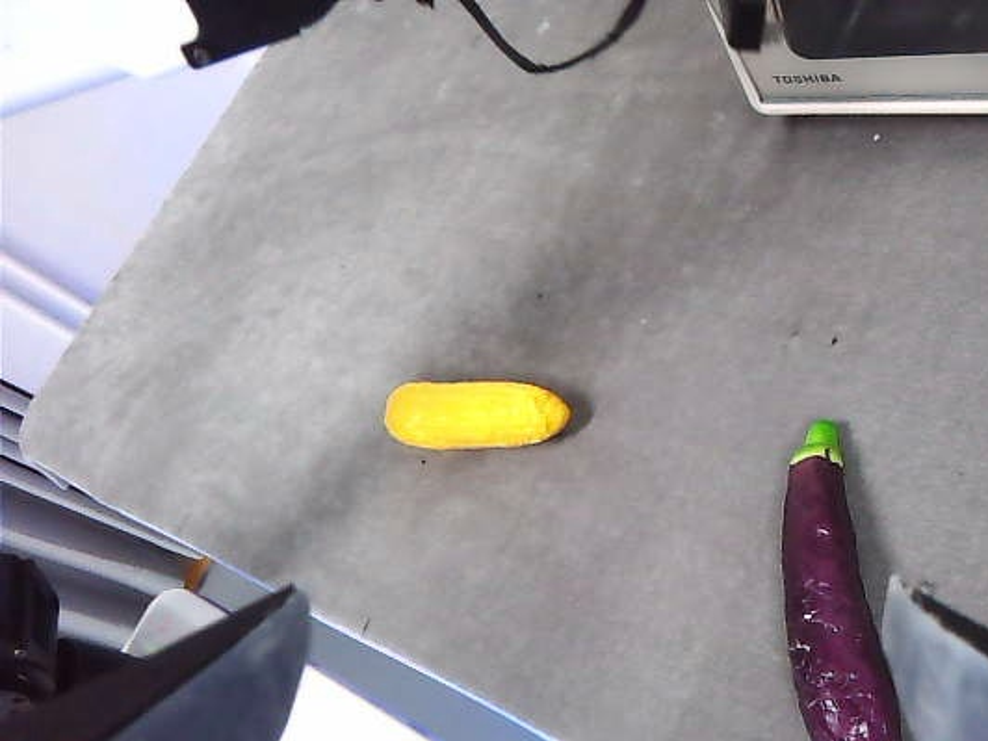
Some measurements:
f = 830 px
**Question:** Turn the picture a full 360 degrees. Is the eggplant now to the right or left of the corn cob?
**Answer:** right

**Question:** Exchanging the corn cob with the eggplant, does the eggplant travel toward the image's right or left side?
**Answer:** left

